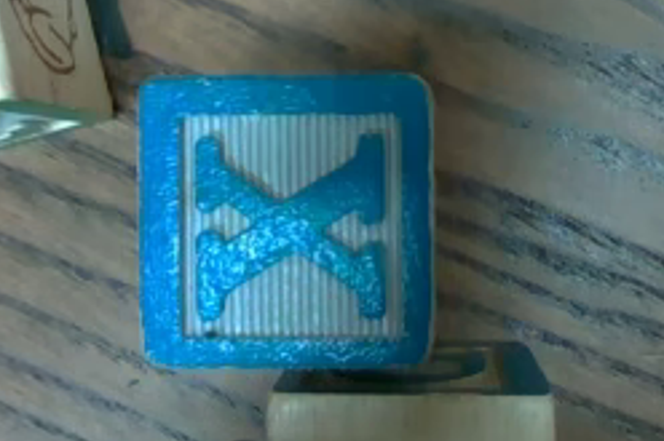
I need the width of the blue-faced block @ column 285, row 169.
2.9 cm.
distance camera the blue-faced block @ column 285, row 169
8.7 cm.
